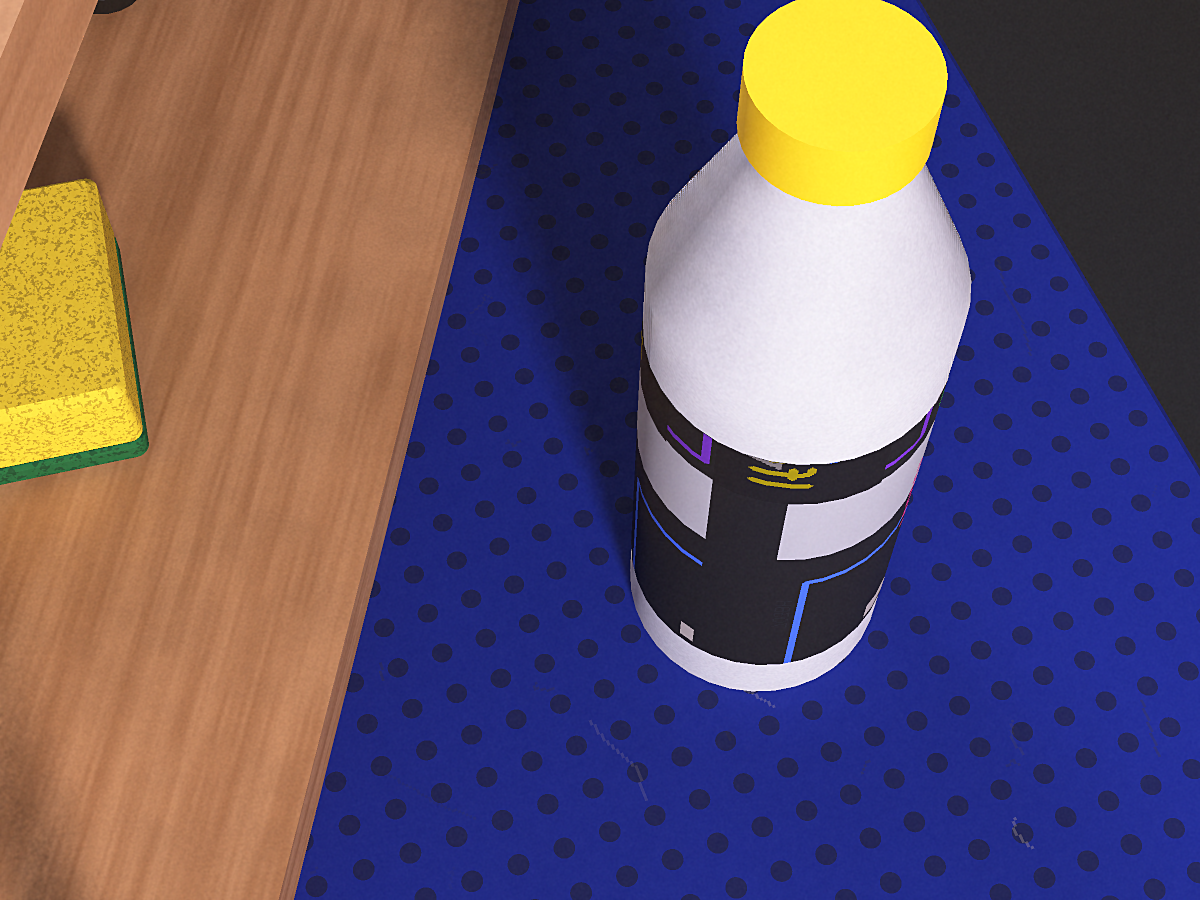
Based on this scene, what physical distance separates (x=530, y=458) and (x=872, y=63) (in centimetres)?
18.4

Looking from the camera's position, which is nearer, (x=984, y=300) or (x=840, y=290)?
(x=840, y=290)

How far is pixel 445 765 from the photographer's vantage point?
1.345 ft

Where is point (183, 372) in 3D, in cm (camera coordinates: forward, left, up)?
(44.0, 9.5, 1.8)

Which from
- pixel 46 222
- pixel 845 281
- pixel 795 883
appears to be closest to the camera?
pixel 845 281

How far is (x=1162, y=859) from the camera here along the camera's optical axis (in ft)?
1.32

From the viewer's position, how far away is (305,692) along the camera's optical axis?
0.40 meters

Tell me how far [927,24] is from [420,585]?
20.9 cm

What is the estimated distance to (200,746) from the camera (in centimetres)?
39.6

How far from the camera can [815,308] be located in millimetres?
301

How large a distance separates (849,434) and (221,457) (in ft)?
0.55

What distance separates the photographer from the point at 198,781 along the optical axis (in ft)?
1.29

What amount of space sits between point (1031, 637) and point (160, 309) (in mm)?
213

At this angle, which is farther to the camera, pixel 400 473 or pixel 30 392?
pixel 400 473

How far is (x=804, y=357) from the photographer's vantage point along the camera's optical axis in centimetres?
30.7

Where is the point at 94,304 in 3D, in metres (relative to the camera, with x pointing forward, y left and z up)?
(0.415, 0.109, 0.032)

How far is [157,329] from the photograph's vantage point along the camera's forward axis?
445 mm

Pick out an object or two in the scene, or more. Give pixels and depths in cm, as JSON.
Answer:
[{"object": "bottle", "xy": [795, 350], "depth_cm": 30.6}]
